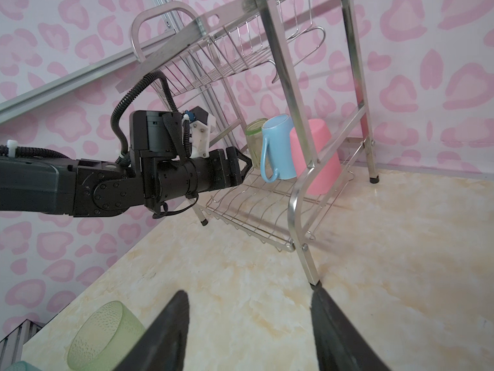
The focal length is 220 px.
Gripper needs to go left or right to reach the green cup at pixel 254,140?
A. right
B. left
A. right
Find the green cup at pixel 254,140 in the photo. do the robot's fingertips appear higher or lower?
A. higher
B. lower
B. lower
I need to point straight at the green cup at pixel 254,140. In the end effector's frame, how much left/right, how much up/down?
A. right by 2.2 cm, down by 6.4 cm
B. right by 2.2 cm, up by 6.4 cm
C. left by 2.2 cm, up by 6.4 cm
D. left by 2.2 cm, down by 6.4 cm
A. right by 2.2 cm, down by 6.4 cm
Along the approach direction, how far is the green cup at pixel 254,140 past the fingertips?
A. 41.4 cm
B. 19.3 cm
A. 41.4 cm
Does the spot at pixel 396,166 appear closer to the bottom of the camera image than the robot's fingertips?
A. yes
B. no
B. no
